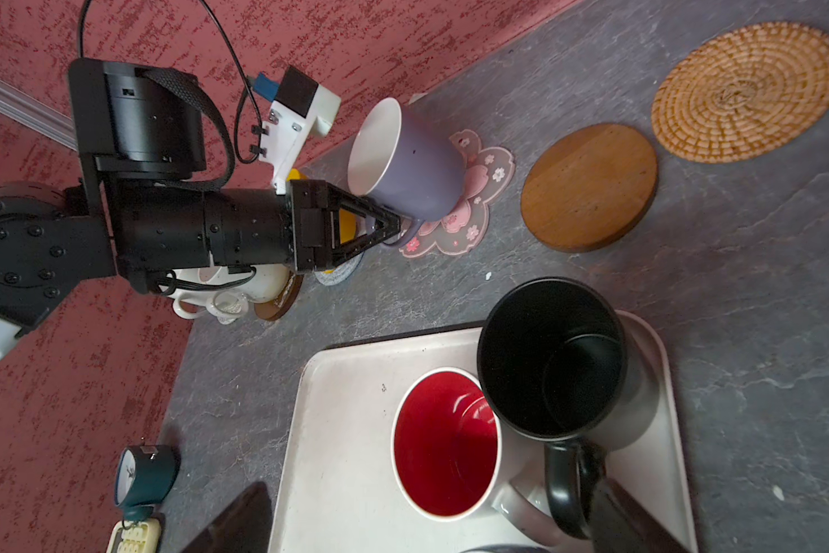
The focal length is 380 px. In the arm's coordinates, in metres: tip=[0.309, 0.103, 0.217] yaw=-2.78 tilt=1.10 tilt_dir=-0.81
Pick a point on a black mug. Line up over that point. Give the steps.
Black mug: at (552, 358)
Spot straight below the gripper: (625, 514)
Gap right in the image ≈ -0.026 m
Gap up in the image ≈ 0.095 m
Image right, in the arm's axes = (cos(yaw), sin(yaw)) = (cos(-2.78), sin(-2.78)) = (-0.935, -0.354)
Image up, in the arm's axes = (-sin(yaw), cos(yaw)) = (0.354, -0.935)
Move = gap right × image right + gap up × image up = -0.026 × (-0.935, -0.354) + 0.095 × (0.354, -0.935) = (0.058, -0.080) m
Target = tip + move = (0.309, 0.103) + (0.058, -0.080) = (0.367, 0.023) m
Length of the move = √(0.058² + (-0.080)²) = 0.099 m
Already lined up (within 0.02 m)? 0.099 ≥ 0.02, so no
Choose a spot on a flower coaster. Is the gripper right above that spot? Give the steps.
Flower coaster: at (481, 195)
Spot straight below the gripper: (625, 514)
Gap right in the image ≈ -0.075 m
Gap up in the image ≈ 0.273 m
Image right, in the arm's axes = (cos(yaw), sin(yaw)) = (cos(-2.78), sin(-2.78)) = (-0.935, -0.354)
Image up, in the arm's axes = (-sin(yaw), cos(yaw)) = (0.354, -0.935)
Move = gap right × image right + gap up × image up = -0.075 × (-0.935, -0.354) + 0.273 × (0.354, -0.935) = (0.167, -0.229) m
Target = tip + move = (0.309, 0.103) + (0.167, -0.229) = (0.476, -0.126) m
Length of the move = √(0.167² + (-0.229)²) = 0.283 m
Lined up (within 0.02 m)? 0.283 ≥ 0.02, so no
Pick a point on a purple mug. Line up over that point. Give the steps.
Purple mug: at (412, 164)
Spot straight below the gripper: (625, 514)
Gap right in the image ≈ -0.091 m
Gap up in the image ≈ 0.248 m
Image right, in the arm's axes = (cos(yaw), sin(yaw)) = (cos(-2.78), sin(-2.78)) = (-0.935, -0.354)
Image up, in the arm's axes = (-sin(yaw), cos(yaw)) = (0.354, -0.935)
Move = gap right × image right + gap up × image up = -0.091 × (-0.935, -0.354) + 0.248 × (0.354, -0.935) = (0.173, -0.200) m
Target = tip + move = (0.309, 0.103) + (0.173, -0.200) = (0.482, -0.097) m
Length of the move = √(0.173² + (-0.200)²) = 0.264 m
Already lined up (within 0.02 m)? 0.264 ≥ 0.02, so no
